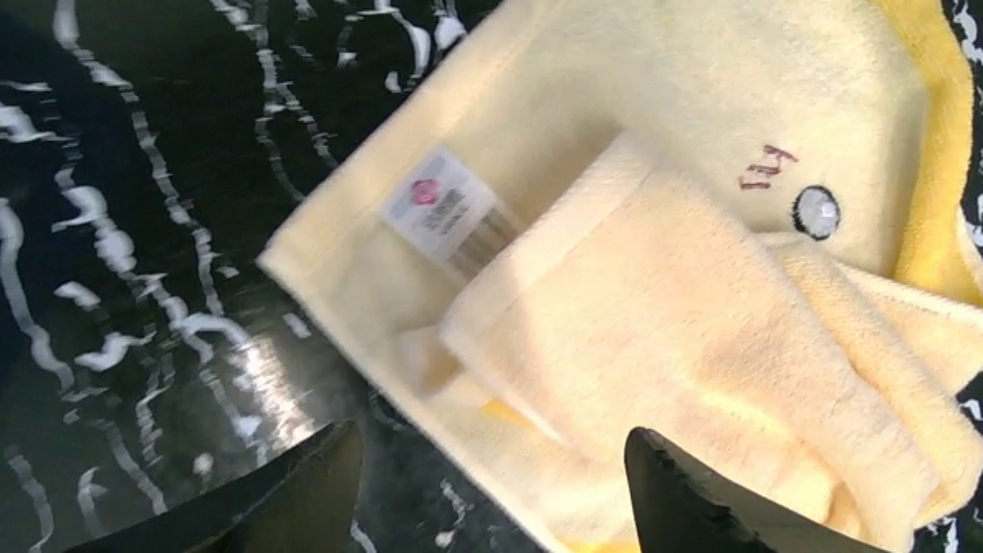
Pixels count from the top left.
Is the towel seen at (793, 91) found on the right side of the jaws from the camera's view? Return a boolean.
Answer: True
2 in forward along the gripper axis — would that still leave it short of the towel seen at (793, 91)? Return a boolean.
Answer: True
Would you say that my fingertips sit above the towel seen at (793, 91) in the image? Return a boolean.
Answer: False
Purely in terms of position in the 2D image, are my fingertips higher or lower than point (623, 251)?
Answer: Lower
